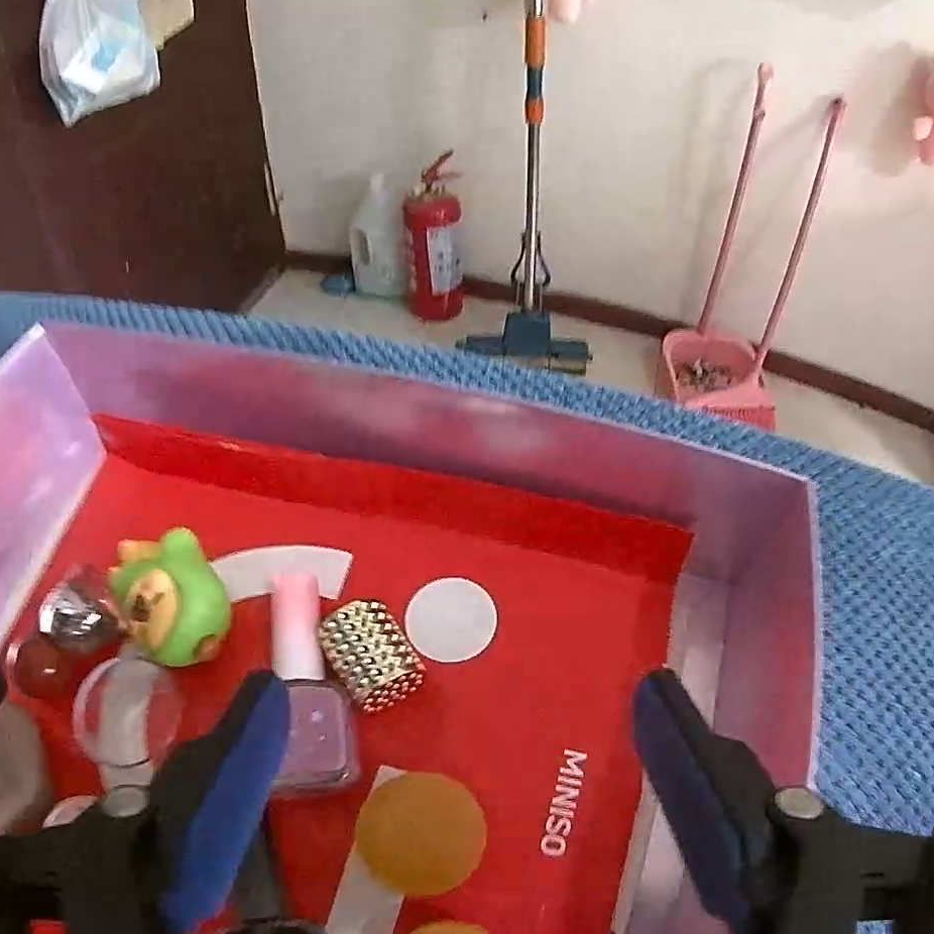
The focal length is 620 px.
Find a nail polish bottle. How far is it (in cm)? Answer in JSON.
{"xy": [319, 761], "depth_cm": 17.6}
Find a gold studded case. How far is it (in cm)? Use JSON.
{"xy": [364, 641], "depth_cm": 19.1}
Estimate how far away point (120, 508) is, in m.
0.25
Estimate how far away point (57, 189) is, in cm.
73.9
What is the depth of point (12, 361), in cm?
21.3
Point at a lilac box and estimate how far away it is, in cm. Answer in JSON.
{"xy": [22, 451], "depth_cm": 23.3}
